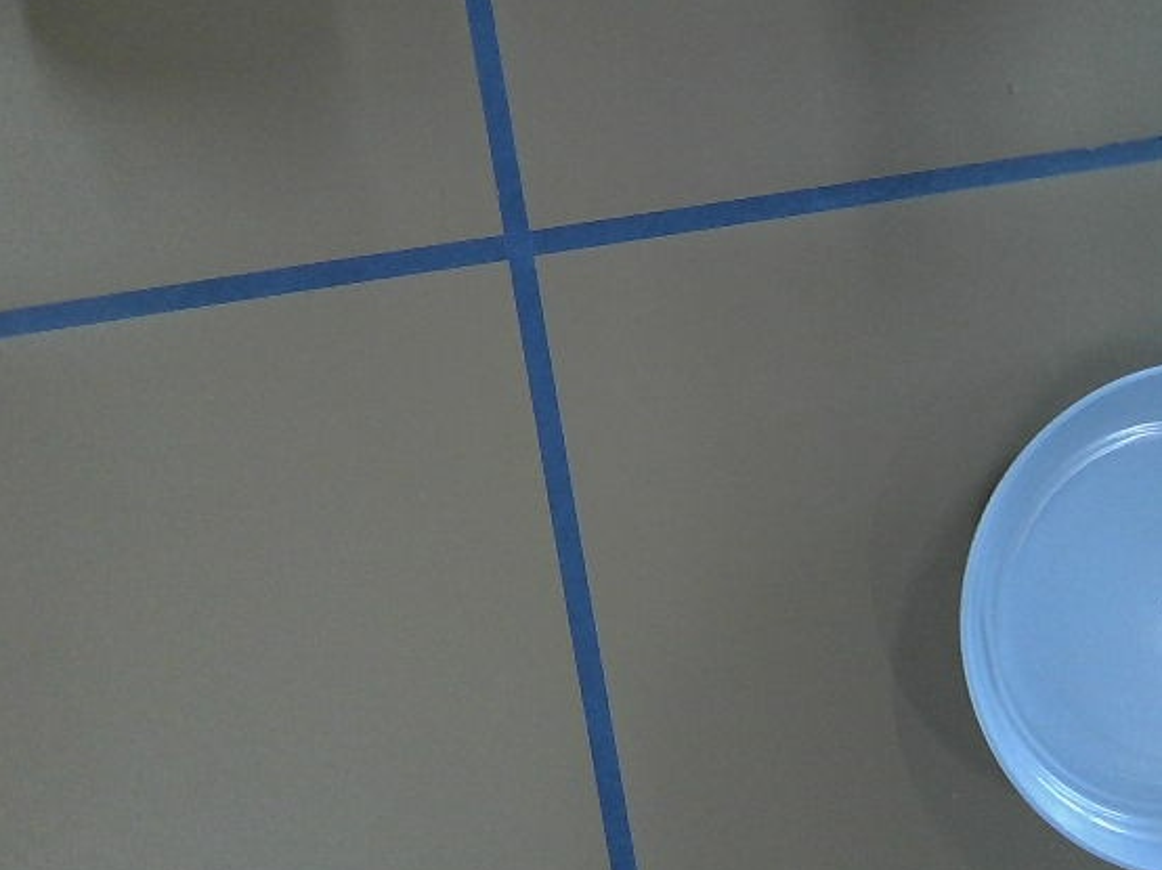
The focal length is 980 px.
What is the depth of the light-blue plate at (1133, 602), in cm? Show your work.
Real size ≈ 19.4 cm
Edge pixels: (1132, 376), (1132, 868)
Apparent size = 868 - 376 = 492 px
Depth = focal length · real size / apparent size = 980 · 19.4 / 492 = 38.6 cm
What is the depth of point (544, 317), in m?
0.385
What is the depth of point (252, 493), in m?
0.377
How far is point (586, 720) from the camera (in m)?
0.387
